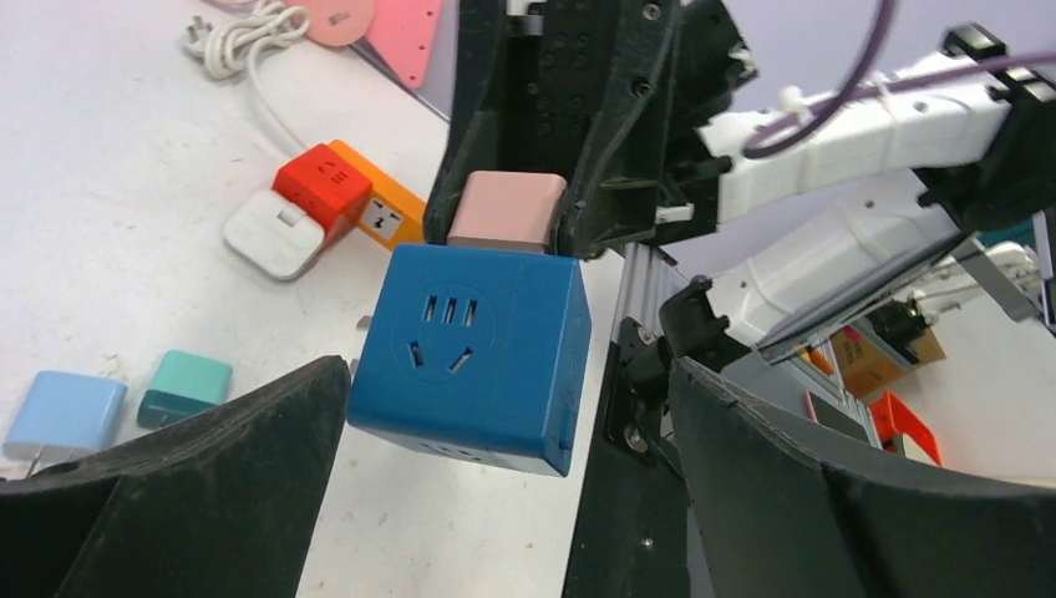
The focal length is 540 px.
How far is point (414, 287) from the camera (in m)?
0.16
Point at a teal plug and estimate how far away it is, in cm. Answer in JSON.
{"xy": [192, 376], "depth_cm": 33.3}
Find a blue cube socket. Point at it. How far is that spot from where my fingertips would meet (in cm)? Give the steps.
Where the fingertips would meet: at (506, 366), depth ≈ 14.9 cm
Blue cube socket: at (467, 385), depth ≈ 14.5 cm
Ahead = object depth − fingertip depth = 14.5 − 14.9 = -0.4 cm
Right of the fingertips ≈ -1.0 cm
Down from the fingertips ≈ 0.5 cm
Straight-line distance = √(ahead² + right² + down²) = √((-0.4)² + (-1.0)² + 0.5²) = 1.2 cm
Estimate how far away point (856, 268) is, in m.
0.45
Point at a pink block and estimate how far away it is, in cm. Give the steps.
Location: (507, 204)
Edges: (459, 205), (553, 214)
Span in the image = √((553 − 459)² + (214 − 205)²) = 94 px
Actual span ≈ 3.5 cm
Depth = focal length × actual span / span in the image = 540 × 3.5 / 94 = 20.1 cm
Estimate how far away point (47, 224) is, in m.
0.36
